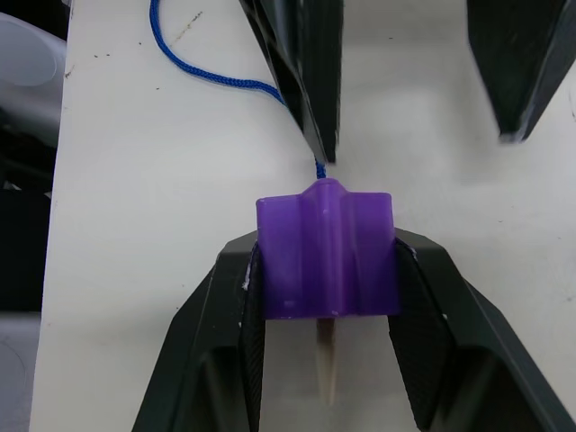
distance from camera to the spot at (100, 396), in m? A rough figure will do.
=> Approximately 0.09 m.
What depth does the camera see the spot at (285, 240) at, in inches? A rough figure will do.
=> Approximately 3 in.
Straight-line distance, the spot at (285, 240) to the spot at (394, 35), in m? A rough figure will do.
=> Approximately 0.08 m.
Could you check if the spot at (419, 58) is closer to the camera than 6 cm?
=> No.
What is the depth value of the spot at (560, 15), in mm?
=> Approximately 68 mm.
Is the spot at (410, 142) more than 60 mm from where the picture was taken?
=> Yes.
